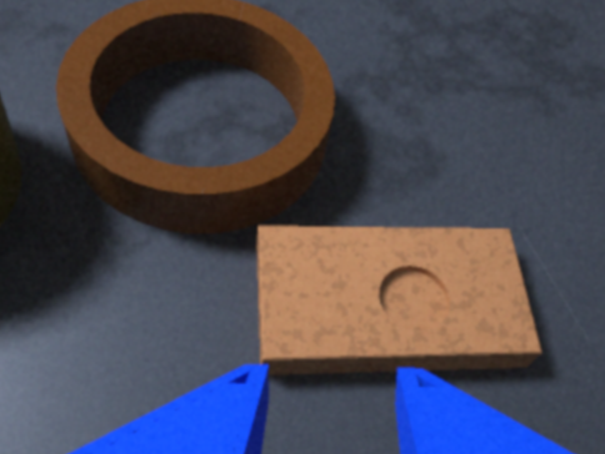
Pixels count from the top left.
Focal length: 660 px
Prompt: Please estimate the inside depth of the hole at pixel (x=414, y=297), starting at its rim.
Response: 0.3 centimeters

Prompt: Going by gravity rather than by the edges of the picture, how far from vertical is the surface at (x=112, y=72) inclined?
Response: 0 degrees

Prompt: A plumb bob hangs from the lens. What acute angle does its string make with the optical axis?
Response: 34 degrees

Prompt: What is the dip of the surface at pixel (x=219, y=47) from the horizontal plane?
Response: 90 degrees

